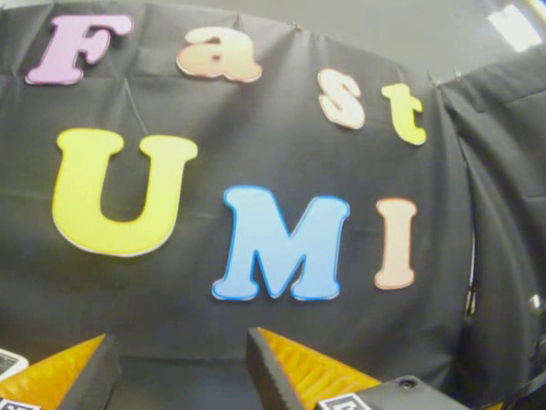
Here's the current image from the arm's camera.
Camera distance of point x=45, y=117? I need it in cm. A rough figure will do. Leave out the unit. 58
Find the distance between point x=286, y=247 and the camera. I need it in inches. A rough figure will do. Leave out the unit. 30
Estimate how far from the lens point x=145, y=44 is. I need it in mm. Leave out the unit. 730
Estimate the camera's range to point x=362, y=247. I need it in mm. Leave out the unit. 851
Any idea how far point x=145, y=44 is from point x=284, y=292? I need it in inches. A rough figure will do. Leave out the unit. 36
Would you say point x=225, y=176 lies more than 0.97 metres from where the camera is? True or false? false
